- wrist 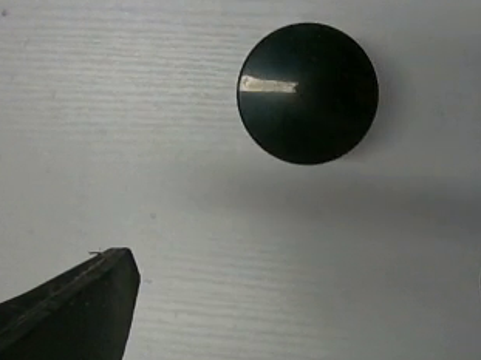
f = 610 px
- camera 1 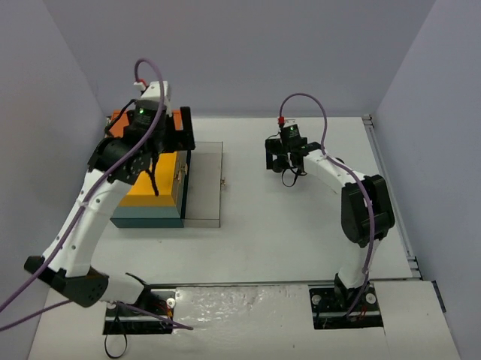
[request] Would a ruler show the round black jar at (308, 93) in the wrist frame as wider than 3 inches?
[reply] no
